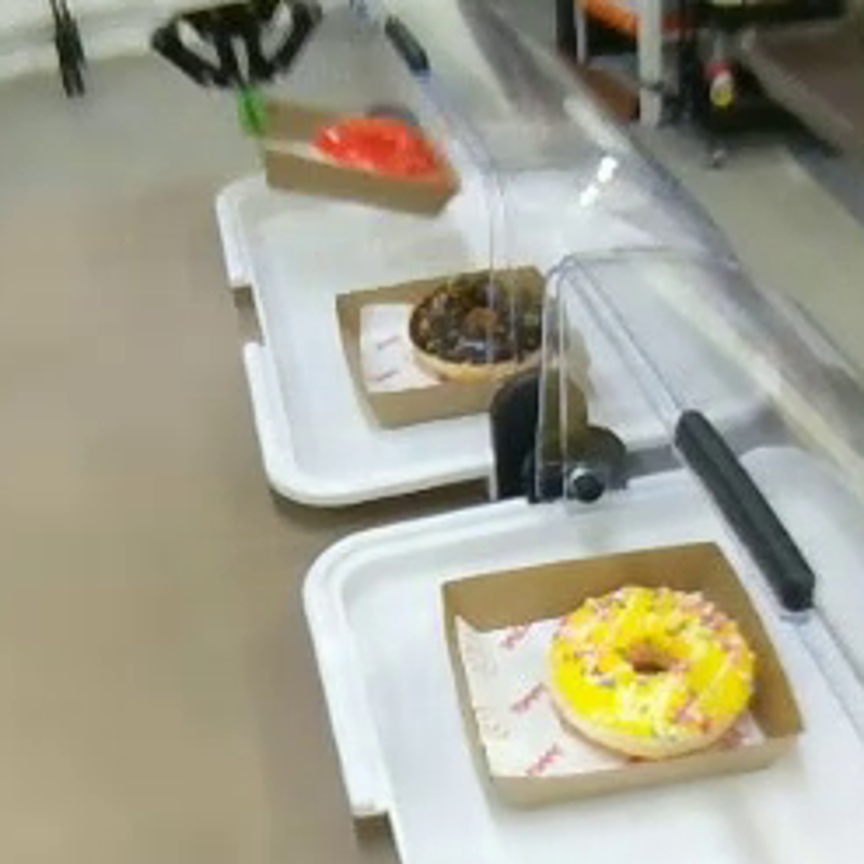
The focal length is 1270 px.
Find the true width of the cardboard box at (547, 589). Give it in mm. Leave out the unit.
149
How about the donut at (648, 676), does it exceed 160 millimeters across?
No.
